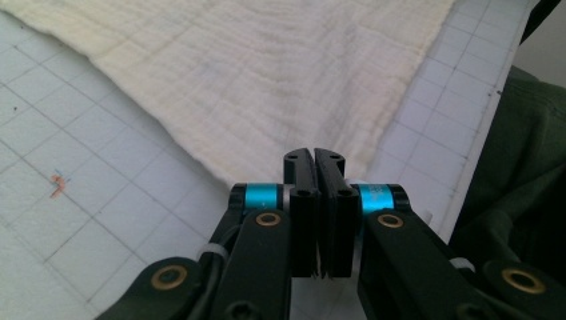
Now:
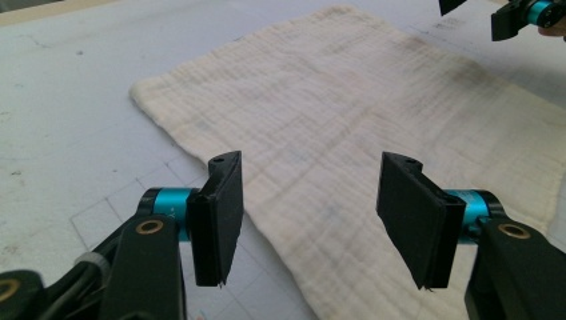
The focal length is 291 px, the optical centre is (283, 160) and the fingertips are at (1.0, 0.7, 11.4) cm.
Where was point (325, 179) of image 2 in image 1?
[200, 38]
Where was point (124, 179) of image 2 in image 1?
out of view
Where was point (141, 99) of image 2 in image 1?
out of view
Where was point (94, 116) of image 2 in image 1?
out of view
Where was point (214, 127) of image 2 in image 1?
[72, 3]
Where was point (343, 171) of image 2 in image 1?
[221, 28]
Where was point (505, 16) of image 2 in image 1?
out of view
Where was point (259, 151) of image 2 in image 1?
[126, 20]
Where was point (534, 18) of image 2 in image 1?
out of view
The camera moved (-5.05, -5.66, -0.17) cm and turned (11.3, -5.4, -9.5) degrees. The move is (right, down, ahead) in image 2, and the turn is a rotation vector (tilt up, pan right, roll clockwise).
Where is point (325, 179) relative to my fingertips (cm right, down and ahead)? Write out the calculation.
In image 1: (200, 38)
Lens distortion: small
Without the rotation = (200, 38) rotated by (-11.3, 5.4, 9.5) degrees = (248, 94)
Shift in y = 94 - 179 = -85 px
Pixels from centre = 94 - 160 = -66 px
Depth = (focal length * move down - pixels from centre * move ahead) / shift = (291 * (-5.66) - (-66) * (-0.17)) / (-85) = (-1647.06 - 11.22) / (-85) = -1658.28 / (-85) = 19.5 cm
Right of the camera = (x - centre x) * depth / focal length = (325 - 283) * 19.5 / 291 = 2.8 cm
Down from the camera = (y - centre y) * depth / focal length = (179 - 160) * 19.5 / 291 = 1.3 cm
From the fingertips = (right, down, depth) - fingertips = (2.8, 1.3, 19.5) - (1.0, 0.7, 11.4) = (1.8, 0.6, 8.1) cm
Between the fingers? no
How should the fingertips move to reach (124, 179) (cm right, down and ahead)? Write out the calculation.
In image 1: out of view, so can't triangulate
Depth by eye ≈ 18.0 cm
Right of the camera = (x - centre x) * depth / focal length = (124 - 283) * 18.0 / 291 = -9.8 cm
Down from the camera = (y - centre y) * depth / focal length = (179 - 160) * 18.0 / 291 = 1.2 cm
From the fingertips = (right, down, depth) - fingertips = (-9.8, 1.2, 18.0) - (1.0, 0.7, 11.4) = (-10.8, 0.5, 6.6) cm
Between the fingers? no
